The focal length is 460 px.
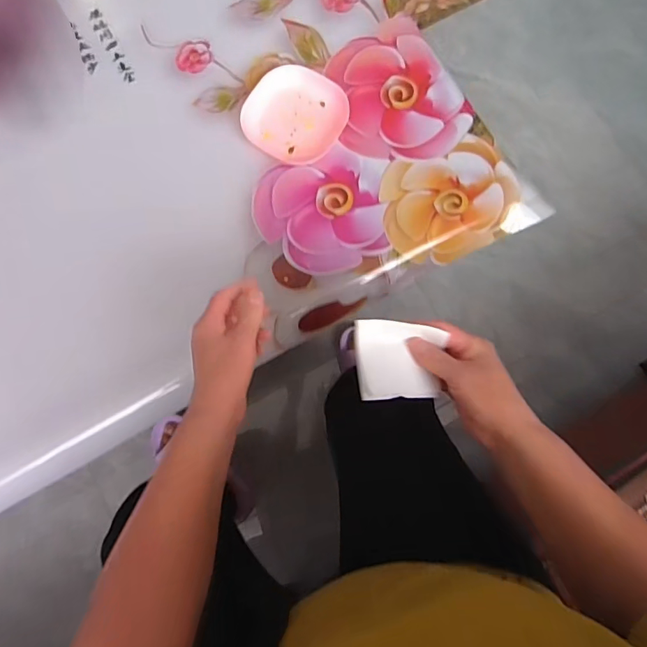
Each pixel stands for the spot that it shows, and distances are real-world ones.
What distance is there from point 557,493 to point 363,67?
55.8cm

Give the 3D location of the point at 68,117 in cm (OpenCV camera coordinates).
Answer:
(-35.0, -28.2, 61.5)

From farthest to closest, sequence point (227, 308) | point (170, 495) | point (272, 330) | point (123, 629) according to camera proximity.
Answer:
point (272, 330), point (227, 308), point (170, 495), point (123, 629)

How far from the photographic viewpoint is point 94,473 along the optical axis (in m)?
0.939

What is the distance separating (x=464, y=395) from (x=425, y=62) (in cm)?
47.8

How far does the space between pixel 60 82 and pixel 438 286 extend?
2.506 ft

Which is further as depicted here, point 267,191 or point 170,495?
point 267,191

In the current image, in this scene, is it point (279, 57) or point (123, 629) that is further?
point (279, 57)

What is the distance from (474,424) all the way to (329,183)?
351 millimetres

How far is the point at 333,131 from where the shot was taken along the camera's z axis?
0.597m

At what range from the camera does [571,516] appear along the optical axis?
1.254 ft

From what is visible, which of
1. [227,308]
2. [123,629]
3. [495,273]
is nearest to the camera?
[123,629]

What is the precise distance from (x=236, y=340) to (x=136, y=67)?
0.462 metres

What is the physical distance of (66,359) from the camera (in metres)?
0.647

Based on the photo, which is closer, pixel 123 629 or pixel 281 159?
pixel 123 629

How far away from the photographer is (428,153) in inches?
23.74

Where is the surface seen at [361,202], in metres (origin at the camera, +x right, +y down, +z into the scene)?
(0.049, -0.157, 0.592)

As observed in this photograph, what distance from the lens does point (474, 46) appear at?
1093 millimetres

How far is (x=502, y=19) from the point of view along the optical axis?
1.110m

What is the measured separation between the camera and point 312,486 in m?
0.814

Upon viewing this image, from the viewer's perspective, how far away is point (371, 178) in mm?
595

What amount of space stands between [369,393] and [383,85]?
43.7 centimetres

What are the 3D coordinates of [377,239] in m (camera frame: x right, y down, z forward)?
(0.068, -0.108, 0.583)
